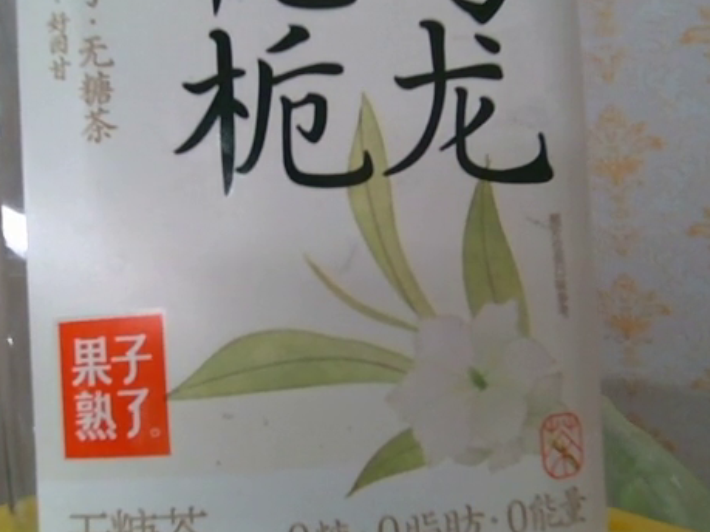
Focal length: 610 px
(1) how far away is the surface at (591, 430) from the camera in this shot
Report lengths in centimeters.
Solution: The surface at (591, 430) sits about 6.1 centimeters away.
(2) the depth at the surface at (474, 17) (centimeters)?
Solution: About 6.2 centimeters from the camera.
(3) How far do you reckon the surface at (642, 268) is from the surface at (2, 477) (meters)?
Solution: Close to 0.740 meters.
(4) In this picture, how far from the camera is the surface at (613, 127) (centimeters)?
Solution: Roughly 41.2 centimeters.
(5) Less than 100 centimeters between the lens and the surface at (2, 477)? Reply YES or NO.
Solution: YES
